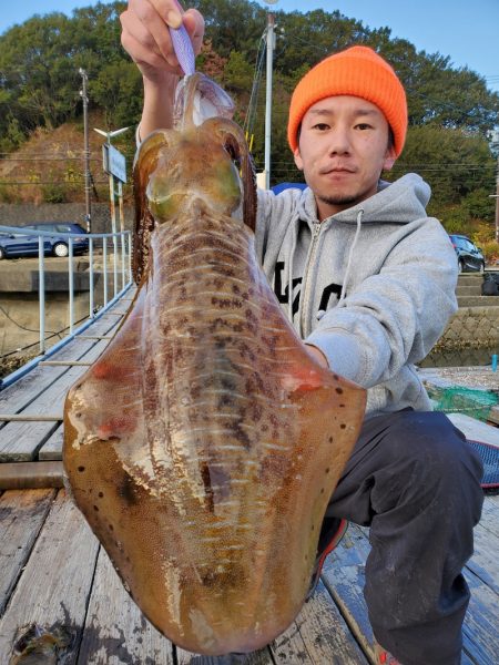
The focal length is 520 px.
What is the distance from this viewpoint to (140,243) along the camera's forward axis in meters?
1.29

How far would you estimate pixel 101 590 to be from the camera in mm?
2150

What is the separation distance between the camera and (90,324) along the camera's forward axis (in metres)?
8.38

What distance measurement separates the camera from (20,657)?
1735mm

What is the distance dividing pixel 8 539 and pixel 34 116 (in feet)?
272

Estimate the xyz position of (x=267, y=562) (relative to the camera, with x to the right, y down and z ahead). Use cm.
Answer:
(3, 41, 91)

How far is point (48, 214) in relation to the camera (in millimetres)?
45375

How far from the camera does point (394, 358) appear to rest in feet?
4.66

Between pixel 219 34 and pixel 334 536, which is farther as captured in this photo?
pixel 219 34

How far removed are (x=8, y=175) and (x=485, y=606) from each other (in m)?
62.8

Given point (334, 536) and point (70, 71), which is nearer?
point (334, 536)

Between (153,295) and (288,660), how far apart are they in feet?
4.92

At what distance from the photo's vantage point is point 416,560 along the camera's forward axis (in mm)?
1641

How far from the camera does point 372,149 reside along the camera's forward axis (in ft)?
6.91

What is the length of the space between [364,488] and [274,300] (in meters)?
1.04

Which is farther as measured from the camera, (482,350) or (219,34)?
(219,34)

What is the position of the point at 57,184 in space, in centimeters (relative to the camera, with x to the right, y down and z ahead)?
(-1848, -1422, 4950)

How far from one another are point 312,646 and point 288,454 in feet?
4.39

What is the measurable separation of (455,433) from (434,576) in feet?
1.51

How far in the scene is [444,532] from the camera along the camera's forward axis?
161 cm

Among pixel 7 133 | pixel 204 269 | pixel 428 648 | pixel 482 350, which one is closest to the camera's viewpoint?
pixel 204 269

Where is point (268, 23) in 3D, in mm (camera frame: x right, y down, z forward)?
(654, -10413, 17375)

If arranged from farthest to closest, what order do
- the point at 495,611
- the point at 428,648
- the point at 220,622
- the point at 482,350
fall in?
the point at 482,350, the point at 495,611, the point at 428,648, the point at 220,622
